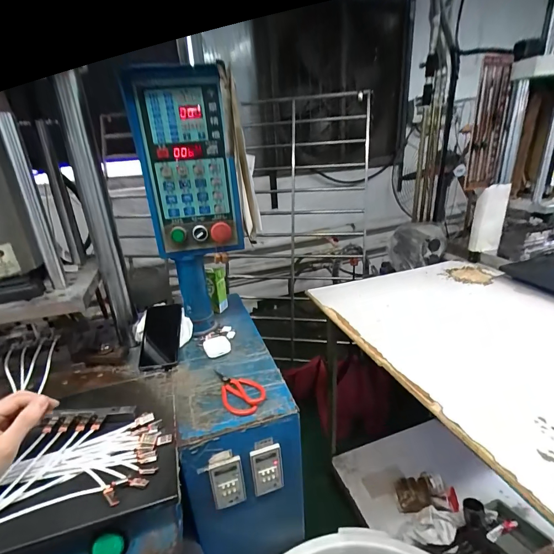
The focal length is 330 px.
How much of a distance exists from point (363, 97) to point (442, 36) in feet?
1.433

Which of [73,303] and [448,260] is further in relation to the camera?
[448,260]

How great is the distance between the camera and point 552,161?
1004 millimetres

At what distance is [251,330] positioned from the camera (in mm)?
766

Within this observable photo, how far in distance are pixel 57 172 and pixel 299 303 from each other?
181.2cm

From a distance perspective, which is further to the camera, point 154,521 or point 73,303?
point 73,303

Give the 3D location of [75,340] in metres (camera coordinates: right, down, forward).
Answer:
(-0.442, 0.140, 0.730)

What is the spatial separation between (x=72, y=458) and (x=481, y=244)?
1248 mm

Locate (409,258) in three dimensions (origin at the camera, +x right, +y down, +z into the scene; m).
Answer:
(0.505, -0.070, 1.268)

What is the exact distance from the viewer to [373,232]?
2676mm

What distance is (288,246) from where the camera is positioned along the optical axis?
106.07 inches

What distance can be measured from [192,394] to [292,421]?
0.585 feet

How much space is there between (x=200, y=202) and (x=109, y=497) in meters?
0.488

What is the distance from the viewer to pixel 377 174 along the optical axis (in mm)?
2588

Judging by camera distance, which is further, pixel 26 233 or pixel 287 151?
pixel 287 151

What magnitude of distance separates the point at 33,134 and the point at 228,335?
558 millimetres

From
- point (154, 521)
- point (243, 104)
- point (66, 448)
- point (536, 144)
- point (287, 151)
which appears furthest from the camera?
point (243, 104)

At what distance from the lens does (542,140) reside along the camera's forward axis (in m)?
1.056

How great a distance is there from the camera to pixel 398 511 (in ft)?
3.477

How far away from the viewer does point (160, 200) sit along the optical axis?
25.59 inches

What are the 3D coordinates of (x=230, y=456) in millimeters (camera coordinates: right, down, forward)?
(-71, 275, 512)

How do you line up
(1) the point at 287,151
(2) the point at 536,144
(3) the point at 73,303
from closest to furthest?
(3) the point at 73,303 < (2) the point at 536,144 < (1) the point at 287,151

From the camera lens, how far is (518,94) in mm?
964
